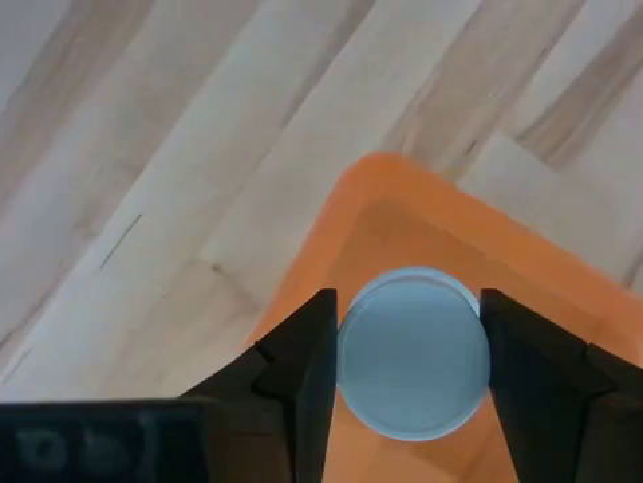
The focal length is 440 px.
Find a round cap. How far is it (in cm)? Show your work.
Position in the image: (413, 346)
Endpoints: (413, 267), (413, 440)
Size in pixels = 440 − 267 = 173 px
True size ≈ 3.8 cm
Distance from the camera = focal length × true size / size in pixels = 440 × 3.8 / 173 = 9.7 cm
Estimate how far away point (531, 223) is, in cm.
22.0
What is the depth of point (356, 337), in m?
0.10
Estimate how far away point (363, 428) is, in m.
0.22
